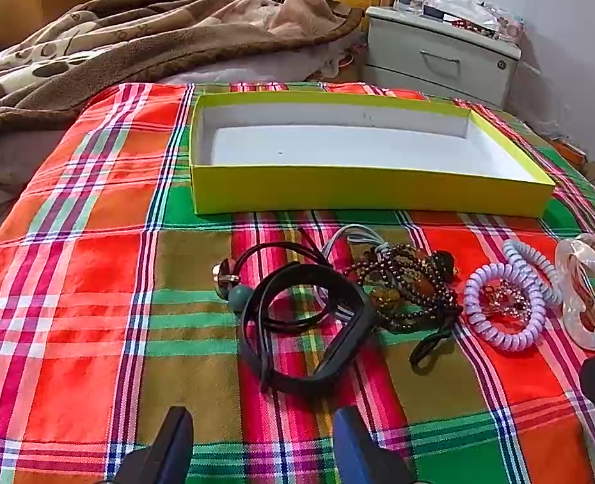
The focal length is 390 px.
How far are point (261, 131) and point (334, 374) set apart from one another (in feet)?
0.82

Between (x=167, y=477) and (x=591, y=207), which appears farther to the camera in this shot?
(x=591, y=207)

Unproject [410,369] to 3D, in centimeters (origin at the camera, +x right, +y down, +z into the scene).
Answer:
(5.2, 5.6, 16.7)

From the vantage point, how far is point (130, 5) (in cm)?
117.4

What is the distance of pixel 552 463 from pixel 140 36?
1.20 metres

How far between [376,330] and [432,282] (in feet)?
0.14

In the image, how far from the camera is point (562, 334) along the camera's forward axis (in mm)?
194

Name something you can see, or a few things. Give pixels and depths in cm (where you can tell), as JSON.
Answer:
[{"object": "plaid cloth", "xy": [63, 336], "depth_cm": 16.0}, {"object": "empty yellow box", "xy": [363, 189], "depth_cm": 24.8}, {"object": "purple coil hair tie", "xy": [504, 307]}, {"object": "black band", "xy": [306, 323]}]

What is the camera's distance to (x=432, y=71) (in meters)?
0.92

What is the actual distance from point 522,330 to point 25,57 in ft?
4.00

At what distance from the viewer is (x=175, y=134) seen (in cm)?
33.6

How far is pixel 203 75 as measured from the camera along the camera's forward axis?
60.2cm

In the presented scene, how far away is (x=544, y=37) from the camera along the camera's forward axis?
103.4cm

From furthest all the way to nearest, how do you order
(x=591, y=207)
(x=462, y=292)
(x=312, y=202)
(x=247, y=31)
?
(x=247, y=31)
(x=591, y=207)
(x=312, y=202)
(x=462, y=292)

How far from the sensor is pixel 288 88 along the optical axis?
0.45 metres

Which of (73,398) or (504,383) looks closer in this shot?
(73,398)

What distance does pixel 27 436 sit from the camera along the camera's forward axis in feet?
0.39

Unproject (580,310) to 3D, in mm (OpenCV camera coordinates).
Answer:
(177, 32, 196)
